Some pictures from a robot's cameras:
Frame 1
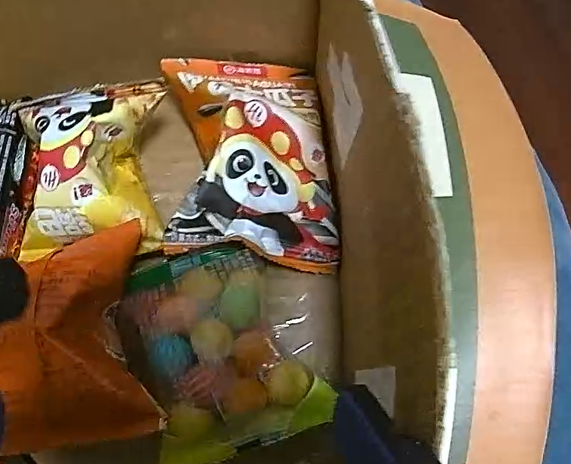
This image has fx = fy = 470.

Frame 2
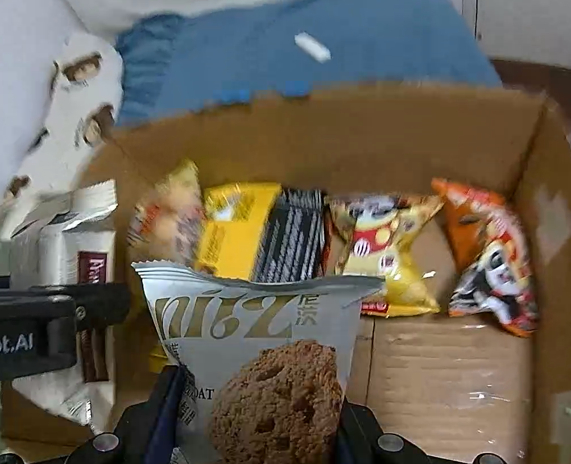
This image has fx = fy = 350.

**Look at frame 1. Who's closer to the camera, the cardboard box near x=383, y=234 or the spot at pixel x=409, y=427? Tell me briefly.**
The spot at pixel x=409, y=427 is nearer.

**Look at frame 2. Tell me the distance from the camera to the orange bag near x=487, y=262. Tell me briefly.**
Estimated at 0.190 metres.

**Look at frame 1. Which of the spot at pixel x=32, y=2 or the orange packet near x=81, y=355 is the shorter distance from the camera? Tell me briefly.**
Closer: the orange packet near x=81, y=355

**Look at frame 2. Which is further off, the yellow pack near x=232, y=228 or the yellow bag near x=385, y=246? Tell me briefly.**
The yellow pack is further away.

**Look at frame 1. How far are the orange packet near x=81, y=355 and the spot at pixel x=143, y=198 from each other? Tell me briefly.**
It comes to 0.080 metres.

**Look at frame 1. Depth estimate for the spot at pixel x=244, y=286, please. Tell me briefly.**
Its depth is about 0.183 metres.

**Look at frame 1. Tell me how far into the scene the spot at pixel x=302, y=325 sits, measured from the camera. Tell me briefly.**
Its depth is about 0.202 metres.

